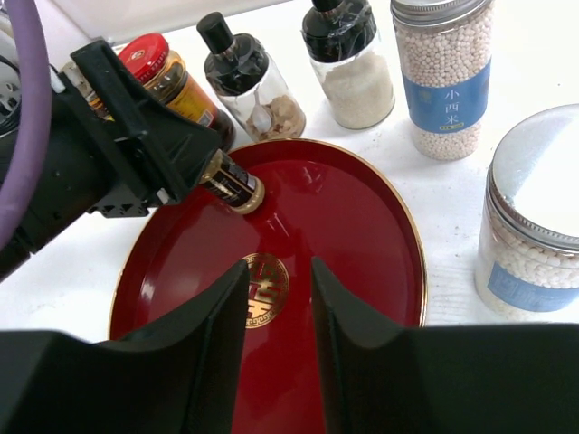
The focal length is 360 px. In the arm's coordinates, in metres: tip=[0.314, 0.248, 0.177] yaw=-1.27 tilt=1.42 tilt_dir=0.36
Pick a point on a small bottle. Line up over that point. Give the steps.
Small bottle: pixel (231, 184)
Spot straight below the gripper: (367, 338)
Gap right in the image ~ -0.094 m
Gap up in the image ~ 0.133 m
Image right, in the arm's axes = (cos(yaw), sin(yaw)) = (cos(-1.27), sin(-1.27)) = (0.296, -0.955)
Image up, in the arm's axes = (-sin(yaw), cos(yaw)) = (0.955, 0.296)
Move = gap right * image right + gap up * image up = -0.094 * (0.296, -0.955) + 0.133 * (0.955, 0.296) = (0.099, 0.129) m
New position = tip + move = (0.314, 0.248) + (0.099, 0.129) = (0.413, 0.377) m
Length of the move = sqrt(0.099**2 + 0.129**2) = 0.163 m
Lined up already (within 0.02 m)? 0.163 >= 0.02, so no
